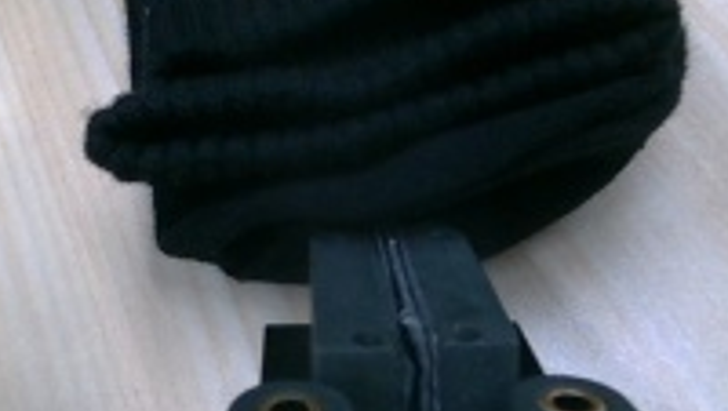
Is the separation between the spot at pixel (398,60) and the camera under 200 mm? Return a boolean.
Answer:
True
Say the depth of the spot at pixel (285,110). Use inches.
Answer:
4.2 in
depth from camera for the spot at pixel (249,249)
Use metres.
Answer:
0.107 m
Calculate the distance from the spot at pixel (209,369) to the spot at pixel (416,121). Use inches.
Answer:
1.8 in
